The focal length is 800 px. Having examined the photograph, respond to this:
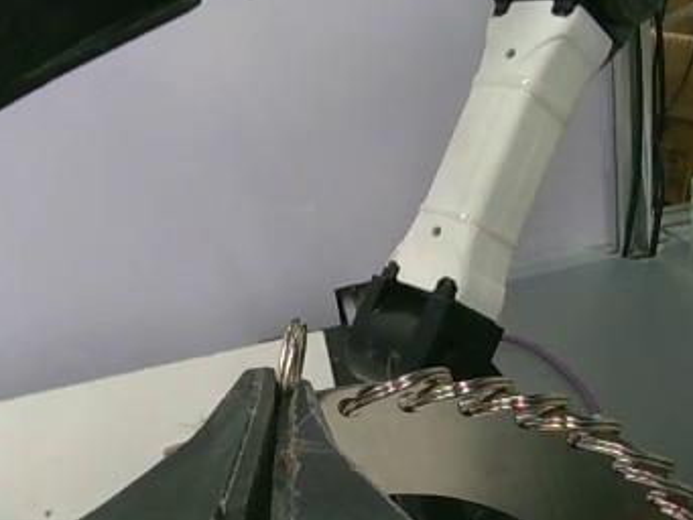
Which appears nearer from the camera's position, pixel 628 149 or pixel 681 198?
pixel 628 149

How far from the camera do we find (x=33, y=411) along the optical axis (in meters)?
0.74

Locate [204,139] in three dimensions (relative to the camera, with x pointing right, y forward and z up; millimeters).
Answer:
(-134, 751, 113)

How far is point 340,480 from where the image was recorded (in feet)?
0.30

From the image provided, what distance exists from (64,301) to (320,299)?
0.859ft

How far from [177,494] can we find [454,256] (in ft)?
1.31

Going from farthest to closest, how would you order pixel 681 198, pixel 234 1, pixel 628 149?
pixel 681 198 > pixel 628 149 > pixel 234 1

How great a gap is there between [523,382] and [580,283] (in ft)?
0.56

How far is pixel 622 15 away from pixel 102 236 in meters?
0.51

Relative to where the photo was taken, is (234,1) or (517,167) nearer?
(517,167)

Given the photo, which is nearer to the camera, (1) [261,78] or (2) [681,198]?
(1) [261,78]

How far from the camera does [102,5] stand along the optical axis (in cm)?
21.5

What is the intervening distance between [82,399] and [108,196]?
0.642 feet

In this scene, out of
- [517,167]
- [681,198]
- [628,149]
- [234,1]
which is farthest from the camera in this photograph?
[681,198]

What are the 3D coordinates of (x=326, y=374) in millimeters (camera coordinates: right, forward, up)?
(-19, 715, -103)

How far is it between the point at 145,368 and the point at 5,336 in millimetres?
160

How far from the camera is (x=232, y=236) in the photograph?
794 mm

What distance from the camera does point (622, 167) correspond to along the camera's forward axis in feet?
2.54

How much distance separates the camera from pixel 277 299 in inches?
32.60

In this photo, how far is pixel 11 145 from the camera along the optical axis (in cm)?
72.9

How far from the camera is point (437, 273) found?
0.48m

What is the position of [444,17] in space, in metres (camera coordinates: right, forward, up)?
(0.087, 0.735, 0.218)

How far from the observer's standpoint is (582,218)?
0.81m
